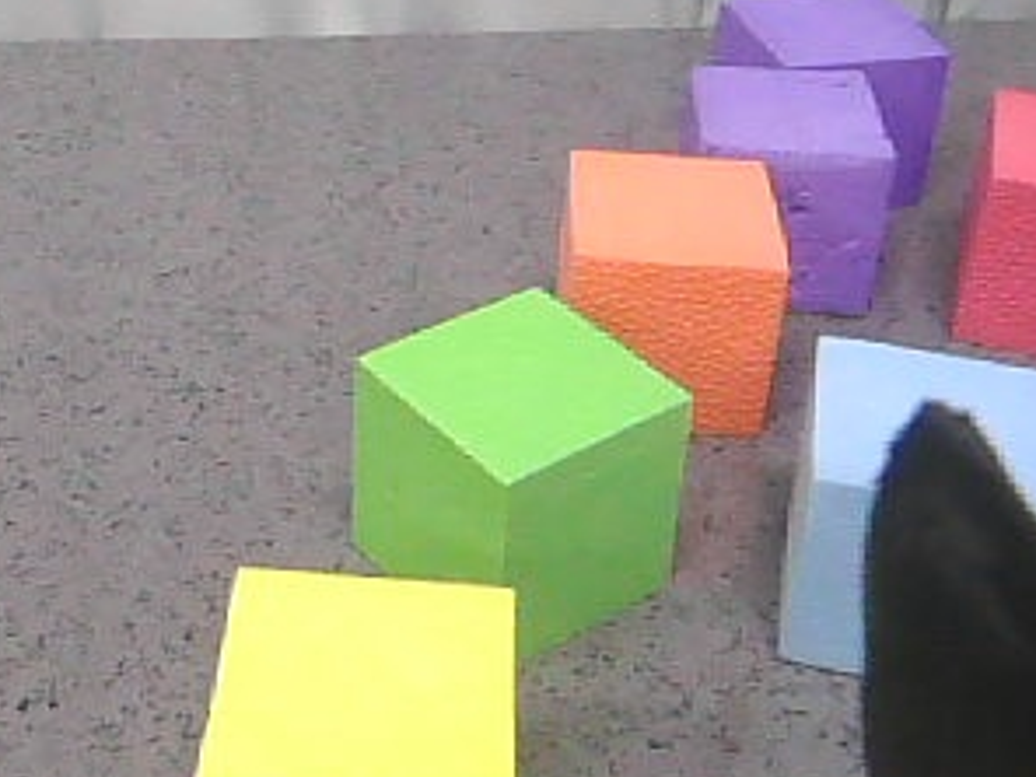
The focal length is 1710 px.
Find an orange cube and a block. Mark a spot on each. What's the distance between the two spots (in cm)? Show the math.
Orange cube: at (673, 239), depth ≈ 48.6 cm
Block: at (355, 771), depth ≈ 32.2 cm
Gap across the image ≈ 13.5 cm
Depth gap = 48.6 - 32.2 = 16.4 cm
Straight-line distance = √(gap across the image² + depth gap²) = √(13.5² + 16.4²) = 21.2 cm
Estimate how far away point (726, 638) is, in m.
0.44
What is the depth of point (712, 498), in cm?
48.4
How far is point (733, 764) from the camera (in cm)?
40.3
